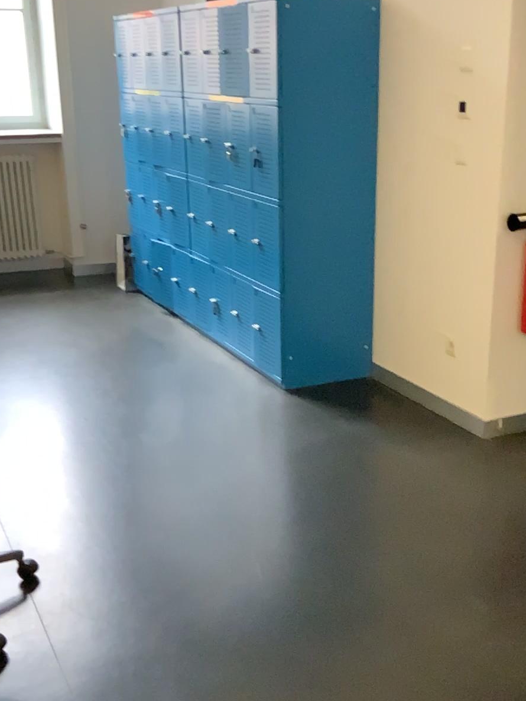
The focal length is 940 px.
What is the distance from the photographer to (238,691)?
2296 mm

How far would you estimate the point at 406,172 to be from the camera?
4135mm

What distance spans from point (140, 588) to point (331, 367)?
2.05 m

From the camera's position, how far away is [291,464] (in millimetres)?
3595

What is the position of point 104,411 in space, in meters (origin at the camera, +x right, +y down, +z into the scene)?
(-0.69, 0.27, 4.20)

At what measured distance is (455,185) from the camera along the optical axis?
380 centimetres

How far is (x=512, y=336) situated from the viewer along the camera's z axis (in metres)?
3.83

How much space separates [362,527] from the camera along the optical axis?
122 inches

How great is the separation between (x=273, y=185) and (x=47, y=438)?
1471 mm

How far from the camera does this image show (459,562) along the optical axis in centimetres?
286

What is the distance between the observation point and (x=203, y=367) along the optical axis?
4813mm

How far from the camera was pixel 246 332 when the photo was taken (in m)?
4.70

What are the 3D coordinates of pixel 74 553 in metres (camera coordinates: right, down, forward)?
(-0.59, 0.64, 2.97)

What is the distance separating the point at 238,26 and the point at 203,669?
3069 mm

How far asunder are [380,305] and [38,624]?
7.97 feet

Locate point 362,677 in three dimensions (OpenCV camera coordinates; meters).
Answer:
(0.25, 0.82, 2.33)
